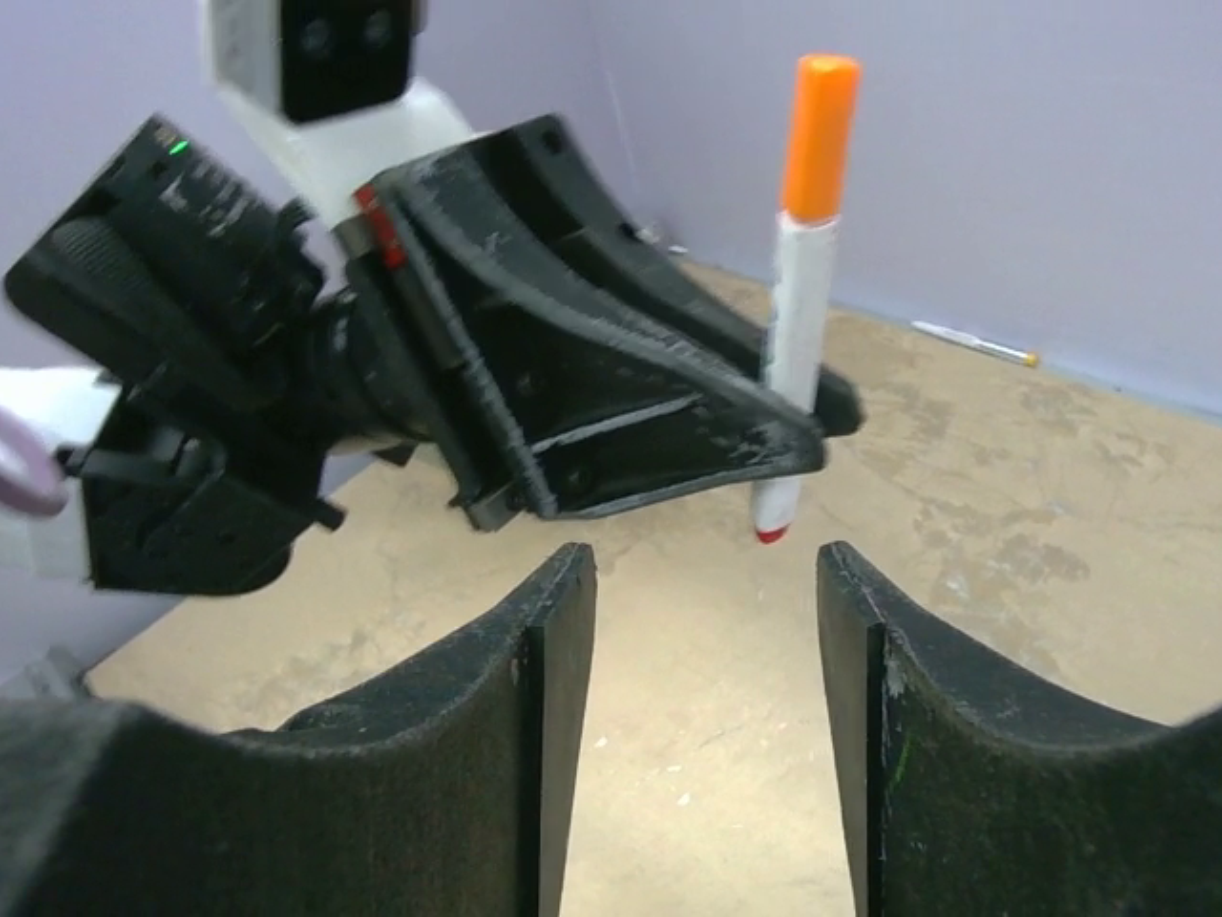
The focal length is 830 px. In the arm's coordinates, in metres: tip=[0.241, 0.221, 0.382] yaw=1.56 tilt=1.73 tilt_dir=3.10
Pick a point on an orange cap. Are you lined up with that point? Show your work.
Orange cap: at (831, 75)
Where the gripper would land if lowered vertically: below the picture
Error right in the picture ≈ 0.035 m
Error up in the picture ≈ 0.065 m
Picture right, in the arm's axes = (cos(yaw), sin(yaw)) = (cos(1.56), sin(1.56)) = (0.011, 1.000)
Picture up, in the arm's axes = (-sin(yaw), cos(yaw)) = (-1.000, 0.011)
Move = error right · picture right + error up · picture up = 0.035 · (0.011, 1.000) + 0.065 · (-1.000, 0.011) = (-0.065, 0.036) m
New position = tip + move = (0.241, 0.221) + (-0.065, 0.036) = (0.176, 0.257) m
Distance to move = √((-0.065)² + 0.036²) = 0.074 m
Lined up (within 0.02 m)? 0.074 ≥ 0.02, so no
